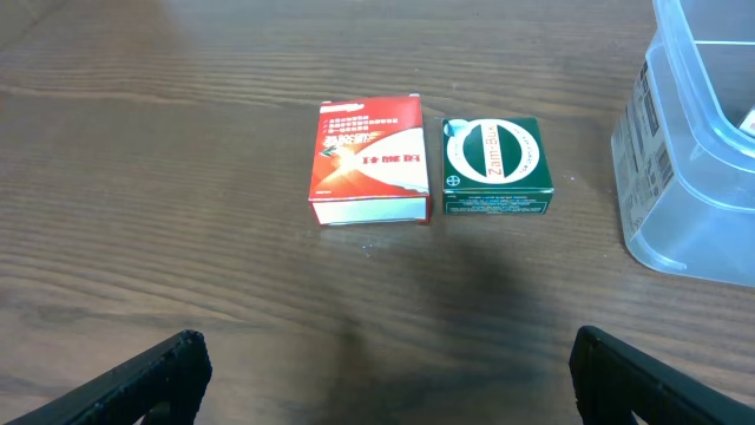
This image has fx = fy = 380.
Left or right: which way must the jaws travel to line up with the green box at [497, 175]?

right

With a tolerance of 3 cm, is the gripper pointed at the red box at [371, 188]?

yes

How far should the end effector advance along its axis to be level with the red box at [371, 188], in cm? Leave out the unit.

13.9

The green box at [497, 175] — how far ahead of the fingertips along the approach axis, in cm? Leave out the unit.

14.2

